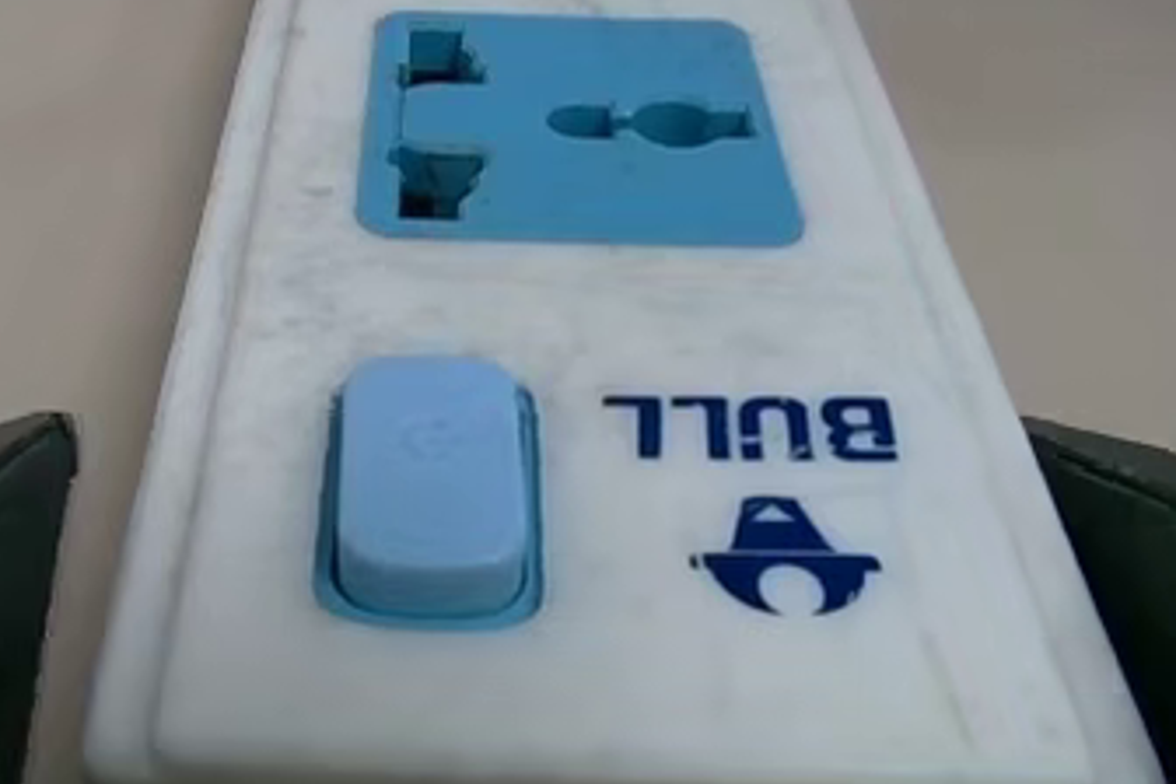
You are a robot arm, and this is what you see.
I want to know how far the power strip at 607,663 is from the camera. About 2.9 in from the camera.
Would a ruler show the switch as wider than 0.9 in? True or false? false
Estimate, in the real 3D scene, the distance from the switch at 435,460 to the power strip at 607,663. Roughly 0.6 in.
